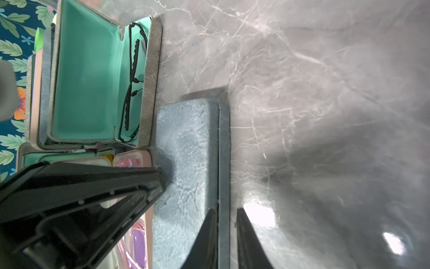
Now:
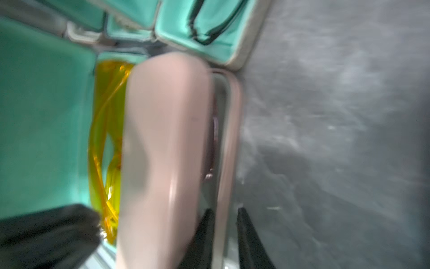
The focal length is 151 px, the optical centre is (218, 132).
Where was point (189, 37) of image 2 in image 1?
[130, 136]
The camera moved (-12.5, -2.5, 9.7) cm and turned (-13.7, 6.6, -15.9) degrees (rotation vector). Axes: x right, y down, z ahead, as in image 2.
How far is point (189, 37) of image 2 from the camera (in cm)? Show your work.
Same point in image 1: (130, 136)
Lens distortion: small, but non-square pixels can throw off triangulation
Depth ≈ 10.0 cm
